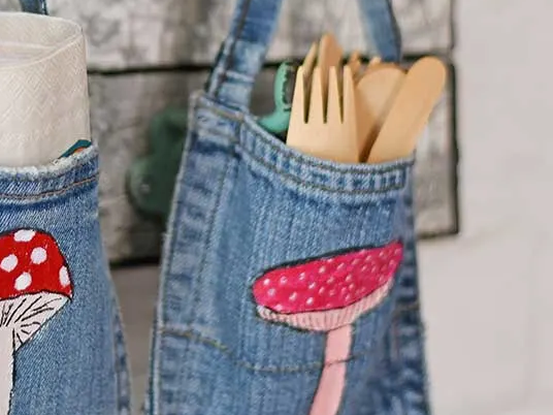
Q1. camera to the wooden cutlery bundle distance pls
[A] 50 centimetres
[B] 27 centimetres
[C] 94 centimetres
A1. [C]

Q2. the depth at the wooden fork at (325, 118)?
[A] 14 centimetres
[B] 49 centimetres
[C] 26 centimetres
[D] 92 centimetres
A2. [D]

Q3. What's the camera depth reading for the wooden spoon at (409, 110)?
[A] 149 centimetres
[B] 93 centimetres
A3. [B]

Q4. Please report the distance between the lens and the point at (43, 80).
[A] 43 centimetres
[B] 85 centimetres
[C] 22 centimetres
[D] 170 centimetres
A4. [B]

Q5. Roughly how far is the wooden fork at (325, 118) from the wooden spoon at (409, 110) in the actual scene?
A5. 4 centimetres

